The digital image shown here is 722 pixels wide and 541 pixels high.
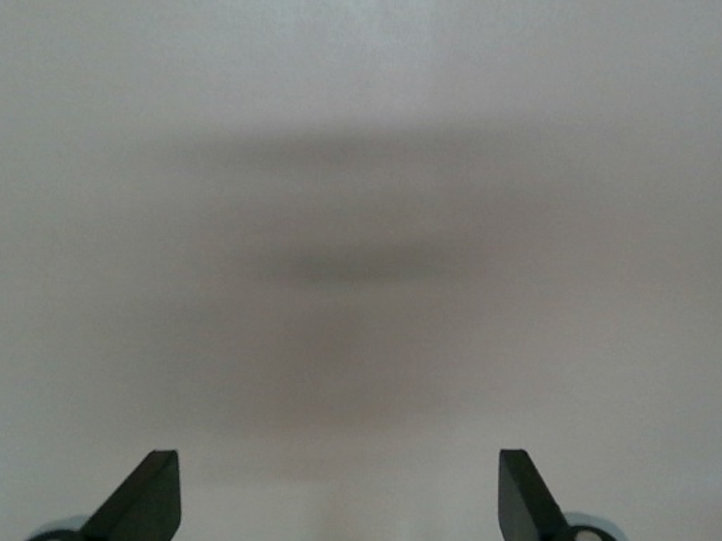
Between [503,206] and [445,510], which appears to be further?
[445,510]

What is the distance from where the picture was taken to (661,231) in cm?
50.2

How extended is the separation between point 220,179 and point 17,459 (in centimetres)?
38.6

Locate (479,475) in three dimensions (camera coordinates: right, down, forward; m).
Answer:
(0.132, 0.229, 0.607)

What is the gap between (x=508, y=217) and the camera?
19.49 inches

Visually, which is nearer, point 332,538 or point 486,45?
point 486,45

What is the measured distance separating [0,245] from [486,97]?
45.5 centimetres

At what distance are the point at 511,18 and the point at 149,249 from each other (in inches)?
14.77

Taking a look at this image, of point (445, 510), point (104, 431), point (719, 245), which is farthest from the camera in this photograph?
point (445, 510)

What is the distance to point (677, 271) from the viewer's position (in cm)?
51.8

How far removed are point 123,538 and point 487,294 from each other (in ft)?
1.442

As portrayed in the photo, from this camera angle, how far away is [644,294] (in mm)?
527

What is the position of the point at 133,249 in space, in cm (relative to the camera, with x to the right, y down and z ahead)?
(-20.9, -2.0, 50.2)

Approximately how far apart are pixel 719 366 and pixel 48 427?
70.5cm

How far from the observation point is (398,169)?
0.477m

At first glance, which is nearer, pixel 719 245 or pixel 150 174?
pixel 150 174

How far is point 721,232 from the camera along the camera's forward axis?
0.503 metres

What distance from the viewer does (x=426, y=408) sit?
57.2 cm

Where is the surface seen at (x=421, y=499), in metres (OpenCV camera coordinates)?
(0.069, 0.259, 0.619)

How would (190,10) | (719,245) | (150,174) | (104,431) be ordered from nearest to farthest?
(190,10) < (150,174) < (719,245) < (104,431)

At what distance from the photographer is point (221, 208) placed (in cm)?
48.8

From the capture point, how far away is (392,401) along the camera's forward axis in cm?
56.9

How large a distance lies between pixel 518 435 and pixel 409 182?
30.6cm
